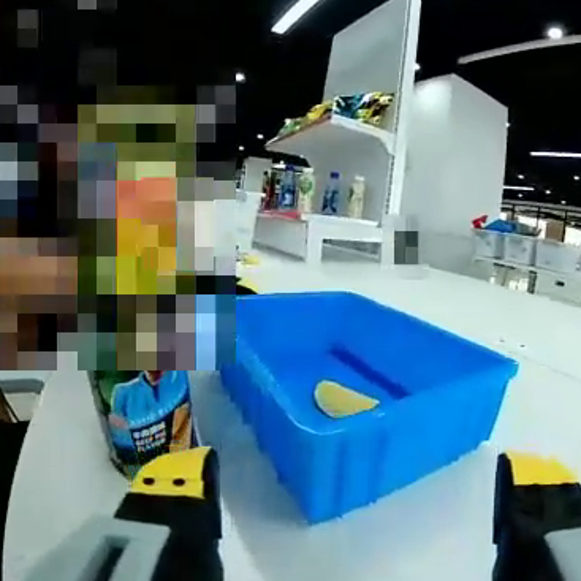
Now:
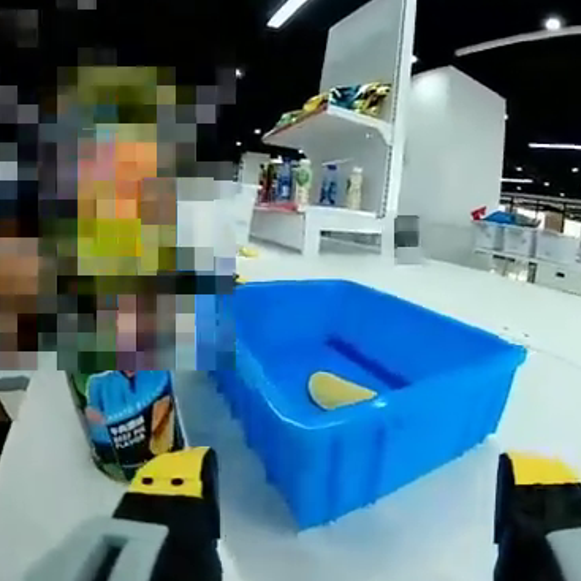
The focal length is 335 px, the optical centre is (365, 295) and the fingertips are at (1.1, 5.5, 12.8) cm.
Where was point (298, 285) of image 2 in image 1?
[303, 297]
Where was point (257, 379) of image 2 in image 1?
[269, 387]
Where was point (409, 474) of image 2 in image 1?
[409, 476]
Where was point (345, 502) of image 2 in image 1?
[350, 501]
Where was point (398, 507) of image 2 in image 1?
[398, 505]
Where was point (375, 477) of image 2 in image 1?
[377, 478]
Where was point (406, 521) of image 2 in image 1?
[406, 519]
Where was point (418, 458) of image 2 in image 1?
[417, 462]
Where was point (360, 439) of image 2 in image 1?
[364, 444]
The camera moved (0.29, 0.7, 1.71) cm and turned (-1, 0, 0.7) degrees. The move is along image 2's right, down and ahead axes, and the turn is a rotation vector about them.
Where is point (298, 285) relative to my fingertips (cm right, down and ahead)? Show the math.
Match in image 1: (303, 297)
Lens distortion: small
Corrected for the turn = (303, 297) rotated by (1, 0, -0.7) degrees = (303, 292)
Disparity in y = 292 - 285 = 7 px, too small to triangulate
Depth ≈ 33.6 cm
Right of the camera ≈ -6.9 cm
Down from the camera ≈ -1.0 cm
From the fingertips = (right, down, depth) - fingertips = (-6.9, -1.0, 33.6) - (1.1, 5.5, 12.8) = (-8.0, -6.5, 20.8) cm
Would the fingertips close on that exact spot? no
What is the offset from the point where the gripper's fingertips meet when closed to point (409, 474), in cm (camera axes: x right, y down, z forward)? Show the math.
Match in image 1: (409, 476)
Lens distortion: too large to triangulate
Depth ≈ 16.7 cm
Right of the camera ≈ 2.4 cm
Down from the camera ≈ 10.0 cm
From the fingertips = (right, down, depth) - fingertips = (2.4, 10.0, 16.7) - (1.1, 5.5, 12.8) = (1.3, 4.5, 3.9) cm
Would the fingertips close on that exact spot? no
